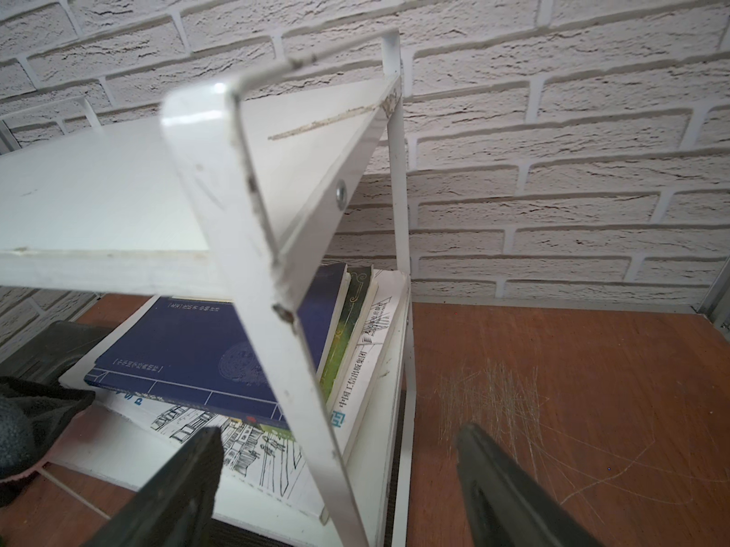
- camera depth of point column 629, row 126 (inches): 15.3
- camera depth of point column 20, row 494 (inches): 14.7
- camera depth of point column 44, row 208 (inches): 4.4
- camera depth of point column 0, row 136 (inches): 21.8
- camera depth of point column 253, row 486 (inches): 7.3
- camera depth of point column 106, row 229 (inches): 3.4
